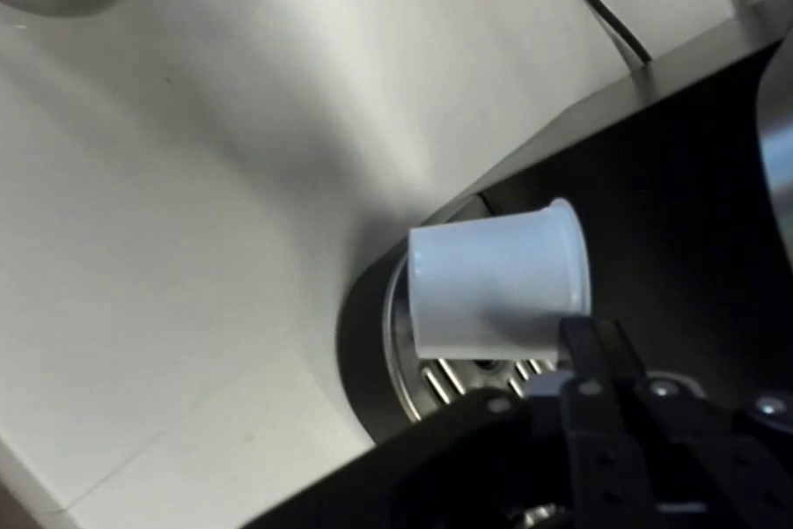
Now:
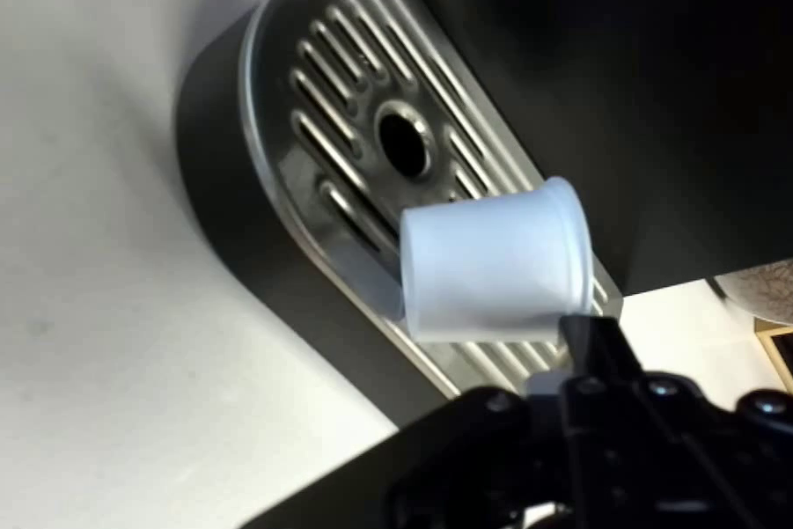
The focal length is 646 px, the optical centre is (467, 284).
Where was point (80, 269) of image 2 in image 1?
[275, 406]
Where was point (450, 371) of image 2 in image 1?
hidden
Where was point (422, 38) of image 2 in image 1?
hidden
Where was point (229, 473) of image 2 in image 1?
out of view
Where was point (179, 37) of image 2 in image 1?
[352, 263]
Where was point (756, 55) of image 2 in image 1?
[737, 312]
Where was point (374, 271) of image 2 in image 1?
hidden
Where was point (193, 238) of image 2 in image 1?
[339, 392]
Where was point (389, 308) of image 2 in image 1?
hidden
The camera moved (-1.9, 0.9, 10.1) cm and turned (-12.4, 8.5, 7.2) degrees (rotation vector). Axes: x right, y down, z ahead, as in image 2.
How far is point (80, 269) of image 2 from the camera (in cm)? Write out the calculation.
Match in image 1: (275, 406)
Lens distortion: small
With the camera's turn undone = (275, 406) rotated by (12.4, -8.5, -7.2) degrees = (179, 298)
Parallax in x = 179 - 80 = 99 px
Pixels from centre = 179 - 467 = -288 px
Depth = (focal length * move right - pixels from centre * move ahead) / parallax = (646 * (-1.9) - (-288) * 10.1) / 99 = (-1227.4 - (-2908.8)) / 99 = 1681.4 / 99 = 17.0 cm
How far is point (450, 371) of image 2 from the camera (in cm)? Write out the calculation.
Match in image 1: hidden, so can't triangulate
Depth ~ 20.9 cm
